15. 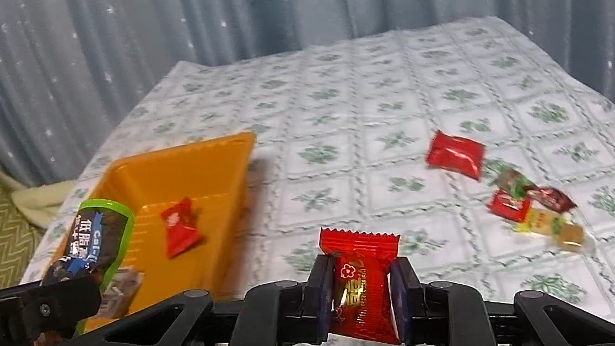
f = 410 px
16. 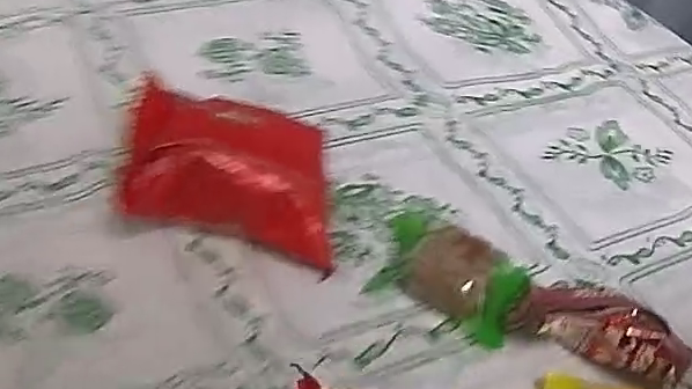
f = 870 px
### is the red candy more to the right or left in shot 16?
left

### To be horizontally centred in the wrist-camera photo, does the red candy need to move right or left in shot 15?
left

